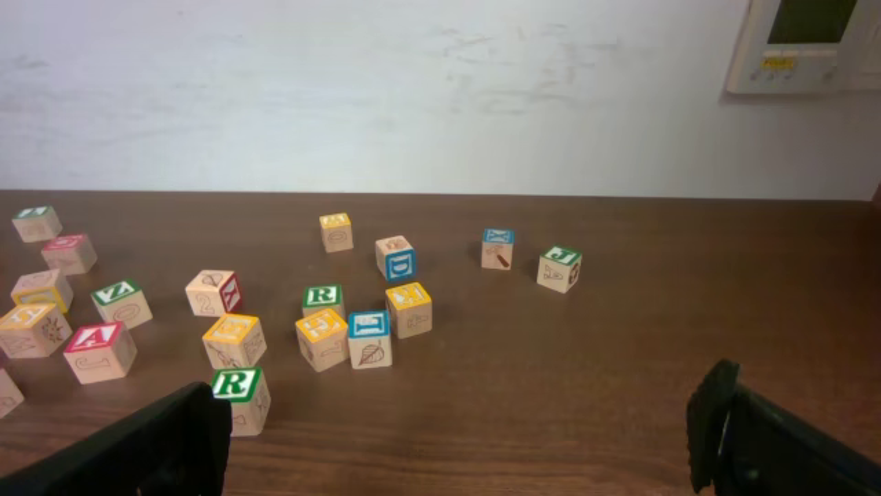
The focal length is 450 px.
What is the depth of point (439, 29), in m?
0.52
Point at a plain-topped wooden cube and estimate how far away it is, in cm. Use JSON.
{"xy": [212, 290], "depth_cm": 37.7}
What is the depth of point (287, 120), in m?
0.58
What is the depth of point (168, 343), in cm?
36.2
